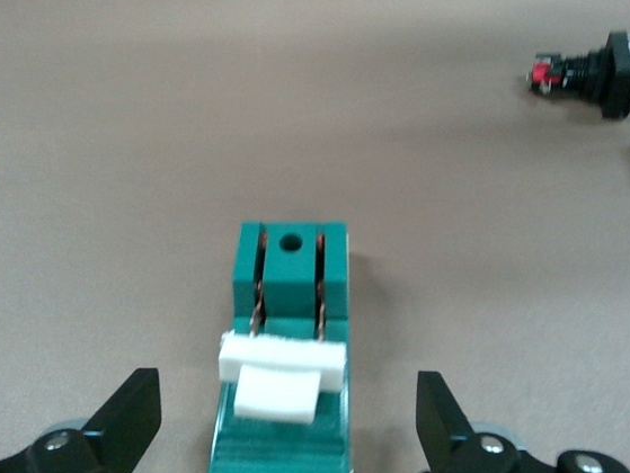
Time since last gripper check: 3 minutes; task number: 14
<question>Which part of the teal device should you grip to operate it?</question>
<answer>Its white handle</answer>
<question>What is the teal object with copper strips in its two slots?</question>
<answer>A knife switch</answer>
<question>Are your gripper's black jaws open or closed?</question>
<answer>My gripper's jaws are open.</answer>
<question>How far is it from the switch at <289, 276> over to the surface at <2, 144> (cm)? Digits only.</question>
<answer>23.6</answer>
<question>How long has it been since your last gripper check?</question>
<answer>It has been 3 minutes since my last gripper check.</answer>
